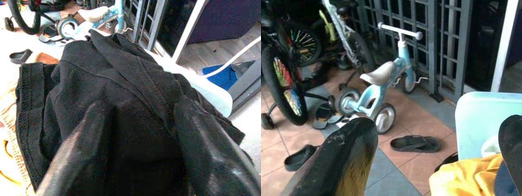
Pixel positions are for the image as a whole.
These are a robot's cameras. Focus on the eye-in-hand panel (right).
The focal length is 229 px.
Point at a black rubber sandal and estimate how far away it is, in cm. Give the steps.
Position in the image: (414, 144)
Edges: (390, 142), (442, 144)
Span in the image = √((442 − 390)² + (144 − 142)²) = 52 px
Actual span ≈ 25.0 cm
Distance from the camera = focal length × actual span / span in the image = 229 × 25.0 / 52 = 110.1 cm
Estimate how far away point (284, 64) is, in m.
1.138
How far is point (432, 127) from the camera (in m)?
1.171
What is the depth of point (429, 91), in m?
1.347
